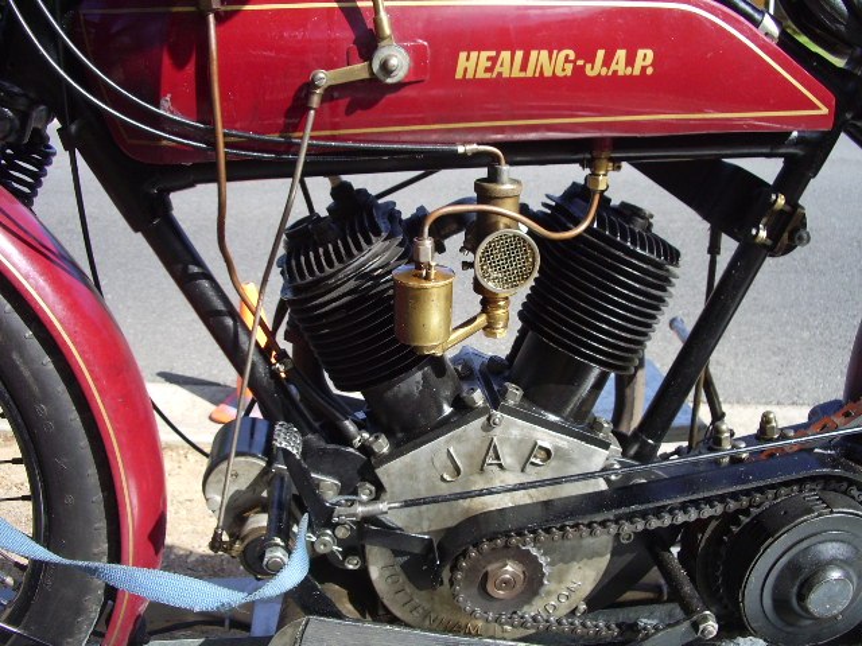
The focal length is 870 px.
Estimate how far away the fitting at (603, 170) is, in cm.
71.5
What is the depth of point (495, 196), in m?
0.70
